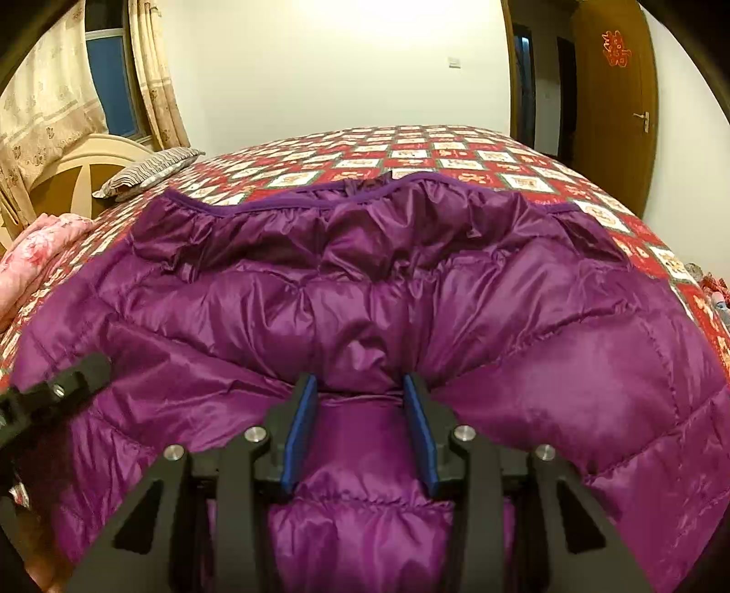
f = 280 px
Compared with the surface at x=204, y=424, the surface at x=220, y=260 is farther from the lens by 7.1 cm.
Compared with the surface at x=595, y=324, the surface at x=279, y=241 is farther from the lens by 6.8 cm.
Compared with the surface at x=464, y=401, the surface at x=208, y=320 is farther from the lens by 3.0 cm.
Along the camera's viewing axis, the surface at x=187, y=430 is 9.8 cm out.
